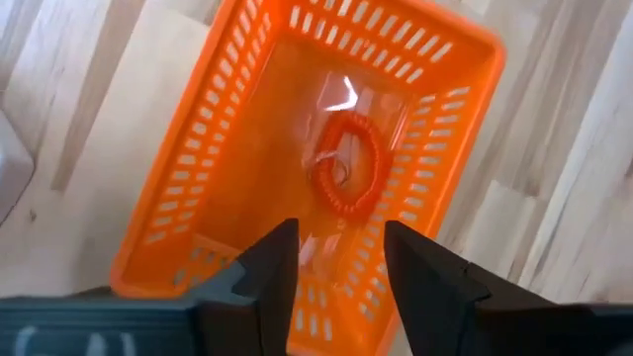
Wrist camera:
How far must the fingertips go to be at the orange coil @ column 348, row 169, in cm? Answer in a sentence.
The gap between the jaw tips and the orange coil @ column 348, row 169 is about 7.2 centimetres.
